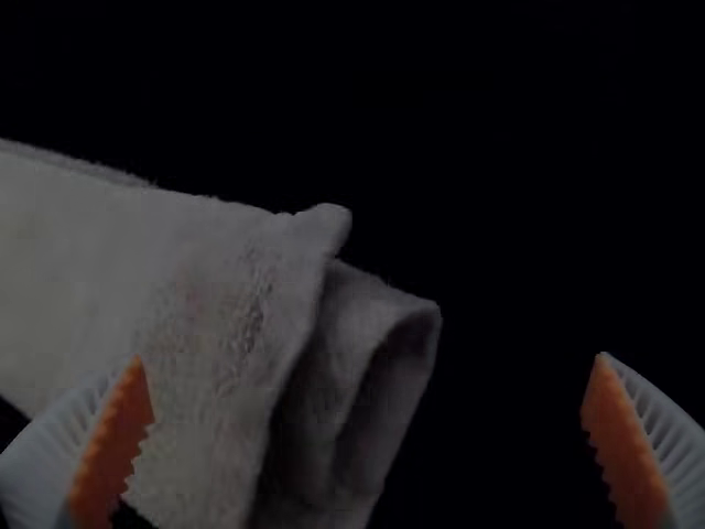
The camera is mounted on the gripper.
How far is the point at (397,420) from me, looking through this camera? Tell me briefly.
Relative to the camera, the point at (397,420) sits at a depth of 14.8 cm.
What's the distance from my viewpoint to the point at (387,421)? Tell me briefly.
From the viewpoint of this photo, the point at (387,421) is 14.7 cm away.
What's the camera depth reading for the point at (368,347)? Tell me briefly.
The point at (368,347) lies at roughly 12.1 cm from the camera.
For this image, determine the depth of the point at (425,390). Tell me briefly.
The point at (425,390) appears at a camera distance of 16.2 cm.
